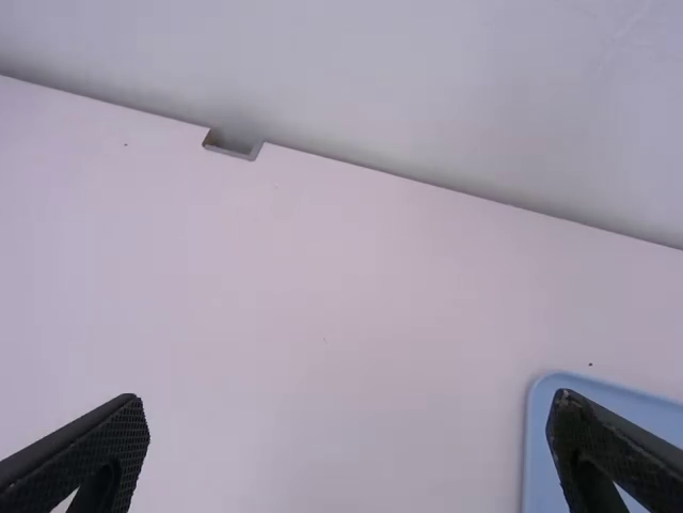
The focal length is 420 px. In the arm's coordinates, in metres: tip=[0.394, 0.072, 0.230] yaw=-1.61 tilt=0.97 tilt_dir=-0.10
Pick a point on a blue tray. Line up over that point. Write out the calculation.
Blue tray: at (541, 461)
Where the gripper would land: (318, 472)
Error right in the picture ~ 0.184 m
Error up in the picture ~ 0.008 m
Picture right, in the arm's axes = (cos(yaw), sin(yaw)) = (cos(-1.61), sin(-1.61)) = (-0.039, -0.999)
Picture up, in the arm's axes = (-sin(yaw), cos(yaw)) = (0.999, -0.039)
Move = error right * picture right + error up * picture up = 0.184 * (-0.039, -0.999) + 0.008 * (0.999, -0.039) = (0.001, -0.184) m
New position = tip + move = (0.394, 0.072) + (0.001, -0.184) = (0.395, -0.112) m
Distance to move = sqrt(0.001**2 + (-0.184)**2) = 0.184 m
Already lined up (within 0.02 m)? 0.184 >= 0.02, so no
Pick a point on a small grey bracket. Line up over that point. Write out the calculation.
Small grey bracket: at (236, 153)
Where the gripper would land: (318, 472)
Error right in the picture ~ -0.102 m
Error up in the picture ~ 0.321 m
Picture right, in the arm's axes = (cos(yaw), sin(yaw)) = (cos(-1.61), sin(-1.61)) = (-0.039, -0.999)
Picture up, in the arm's axes = (-sin(yaw), cos(yaw)) = (0.999, -0.039)
Move = error right * picture right + error up * picture up = -0.102 * (-0.039, -0.999) + 0.321 * (0.999, -0.039) = (0.325, 0.089) m
New position = tip + move = (0.394, 0.072) + (0.325, 0.089) = (0.719, 0.161) m
Distance to move = sqrt(0.325**2 + 0.089**2) = 0.337 m
Already lined up (within 0.02 m)? 0.337 >= 0.02, so no
